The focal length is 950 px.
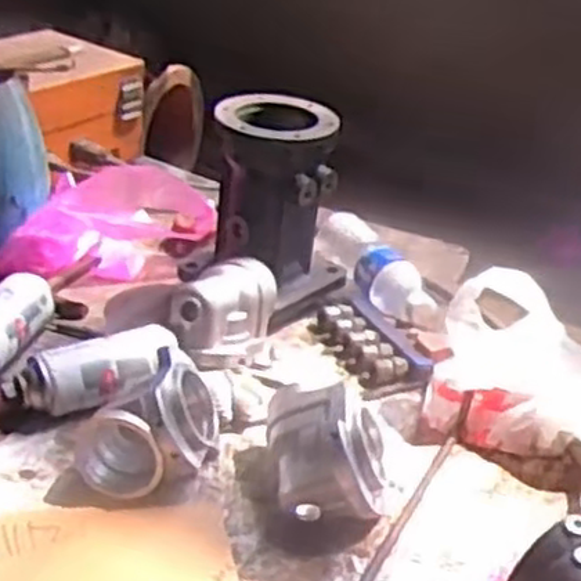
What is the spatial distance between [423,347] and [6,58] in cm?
70.5

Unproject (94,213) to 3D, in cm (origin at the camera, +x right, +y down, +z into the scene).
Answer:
(-22.0, -8.5, 107.5)

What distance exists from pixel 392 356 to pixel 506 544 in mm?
257

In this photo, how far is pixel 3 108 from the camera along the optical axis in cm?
103.1

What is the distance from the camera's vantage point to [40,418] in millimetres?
832

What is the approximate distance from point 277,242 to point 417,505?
0.353m

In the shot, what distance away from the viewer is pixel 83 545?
0.705m

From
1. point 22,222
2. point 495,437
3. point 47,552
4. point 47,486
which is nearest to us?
point 47,552

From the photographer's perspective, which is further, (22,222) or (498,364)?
(22,222)

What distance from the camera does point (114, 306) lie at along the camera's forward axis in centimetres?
103.4

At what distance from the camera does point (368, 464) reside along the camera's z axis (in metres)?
0.747

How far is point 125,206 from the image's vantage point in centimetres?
112.4

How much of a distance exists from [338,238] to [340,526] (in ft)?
1.614

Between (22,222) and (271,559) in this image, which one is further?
(22,222)

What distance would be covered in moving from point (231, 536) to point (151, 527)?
65mm

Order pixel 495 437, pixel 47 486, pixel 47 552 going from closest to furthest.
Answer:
pixel 47 552 → pixel 47 486 → pixel 495 437

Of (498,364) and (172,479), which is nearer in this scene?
(172,479)

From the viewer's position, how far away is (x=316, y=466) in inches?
29.92

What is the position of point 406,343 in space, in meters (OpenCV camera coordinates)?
(0.120, 0.056, 0.988)

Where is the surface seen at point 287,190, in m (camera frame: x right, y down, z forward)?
(-0.004, -0.102, 1.002)

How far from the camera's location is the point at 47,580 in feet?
2.189

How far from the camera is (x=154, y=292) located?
1083 millimetres

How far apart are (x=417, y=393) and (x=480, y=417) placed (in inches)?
3.39
